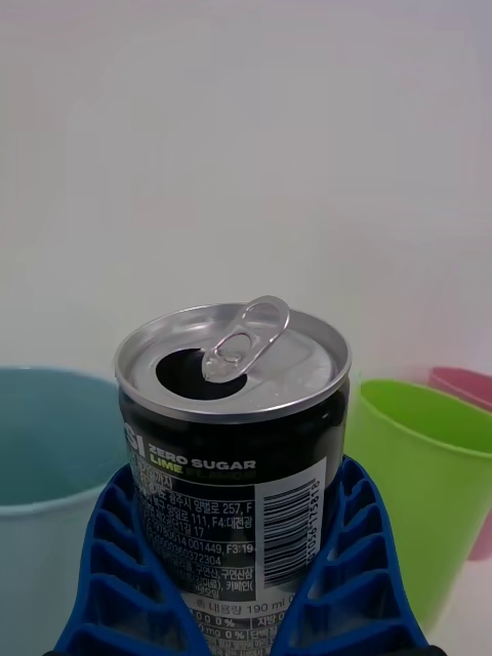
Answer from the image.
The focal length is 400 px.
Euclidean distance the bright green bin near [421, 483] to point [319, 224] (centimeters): 29
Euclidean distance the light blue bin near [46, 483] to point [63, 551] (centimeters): 16
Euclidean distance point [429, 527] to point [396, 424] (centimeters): 10
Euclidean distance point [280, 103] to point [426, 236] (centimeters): 26
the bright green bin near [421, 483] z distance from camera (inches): 14
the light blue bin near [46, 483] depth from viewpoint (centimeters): 34
